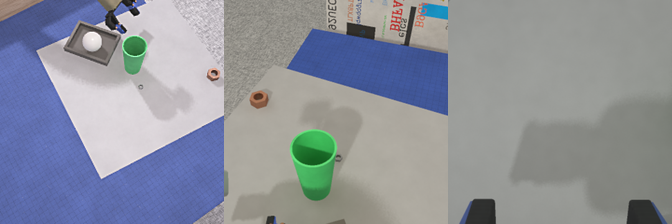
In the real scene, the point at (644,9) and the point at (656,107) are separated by nine centimetres, point to point.
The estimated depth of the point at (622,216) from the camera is twenty centimetres.
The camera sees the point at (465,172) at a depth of twenty-one centimetres.
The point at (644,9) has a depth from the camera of twenty-eight centimetres.
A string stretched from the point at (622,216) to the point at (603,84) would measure nine centimetres.
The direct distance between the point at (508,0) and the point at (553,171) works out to sixteen centimetres.
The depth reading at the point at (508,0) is twenty-eight centimetres.
